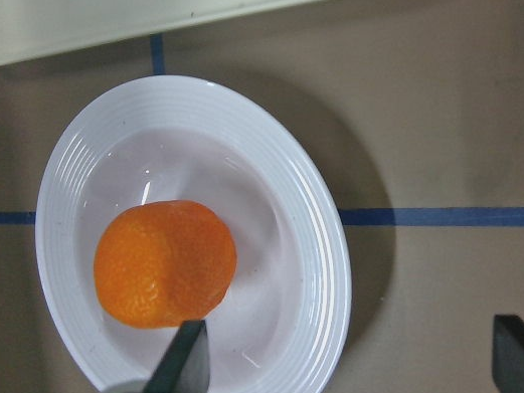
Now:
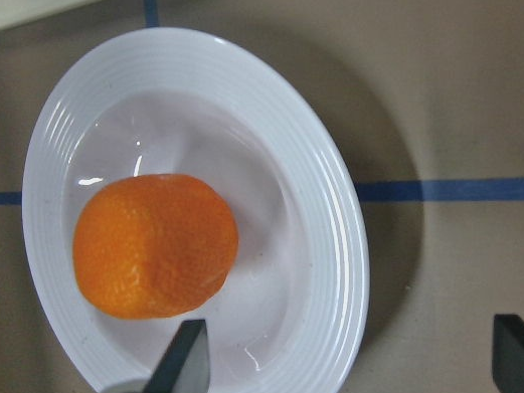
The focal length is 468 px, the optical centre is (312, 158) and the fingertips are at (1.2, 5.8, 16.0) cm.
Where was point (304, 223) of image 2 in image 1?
[295, 244]
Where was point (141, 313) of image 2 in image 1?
[157, 322]
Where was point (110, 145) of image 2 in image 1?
[120, 173]
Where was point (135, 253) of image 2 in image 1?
[154, 271]
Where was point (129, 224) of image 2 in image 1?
[149, 246]
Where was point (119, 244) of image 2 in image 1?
[139, 263]
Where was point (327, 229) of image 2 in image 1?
[315, 249]
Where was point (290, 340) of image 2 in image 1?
[282, 345]
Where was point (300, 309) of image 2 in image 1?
[291, 318]
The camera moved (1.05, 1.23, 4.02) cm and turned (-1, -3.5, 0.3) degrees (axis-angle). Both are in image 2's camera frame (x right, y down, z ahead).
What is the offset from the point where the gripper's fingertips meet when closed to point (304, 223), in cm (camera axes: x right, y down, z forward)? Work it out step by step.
Match in image 1: (295, 244)
Lens distortion: small
Corrected for the turn = (295, 244) rotated by (1, 3.5, -0.3) degrees = (324, 236)
Parallax in x = 324 − 304 = 20 px
Pixels from centre = 324 − 312 = 12 px
Depth = (focal length × move right − pixels from centre × move ahead) ÷ parallax = (468 × 1.05 − 12 × 4.02) ÷ 20 = (491.4 − 48.24) ÷ 20 = 443.16 ÷ 20 = 22.2 cm
Right of the camera = (x − centre x) × depth ÷ focal length = (304 − 312) × 22.2 ÷ 468 = -0.4 cm
Down from the camera = (y − centre y) × depth ÷ focal length = (223 − 158) × 22.2 ÷ 468 = 3.1 cm
From the fingertips = (right, down, depth) − fingertips = (-0.4, 3.1, 22.2) − (1.2, 5.8, 16.0) = (-1.6, -2.7, 6.2) cm
Is that point where the fingertips would close? no
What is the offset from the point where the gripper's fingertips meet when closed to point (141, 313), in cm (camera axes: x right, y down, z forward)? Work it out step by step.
Match in image 1: (157, 322)
Lens distortion: small
Corrected for the turn = (157, 322) rotated by (1, 3.5, -0.3) degrees = (190, 311)
Parallax in x = 190 − 141 = 49 px
Pixels from centre = 190 − 312 = -122 px
Depth = (focal length × move right − pixels from centre × move ahead) ÷ parallax = (468 × 1.05 − (-122) × 4.02) ÷ 49 = (491.4 − (-490.44)) ÷ 49 = 981.84 ÷ 49 = 20.0 cm
Right of the camera = (x − centre x) × depth ÷ focal length = (141 − 312) × 20.0 ÷ 468 = -7.3 cm
Down from the camera = (y − centre y) × depth ÷ focal length = (313 − 158) × 20.0 ÷ 468 = 6.6 cm
From the fingertips = (right, down, depth) − fingertips = (-7.3, 6.6, 20.0) − (1.2, 5.8, 16.0) = (-8.5, 0.8, 4.0) cm
Is that point where the fingertips would close? no
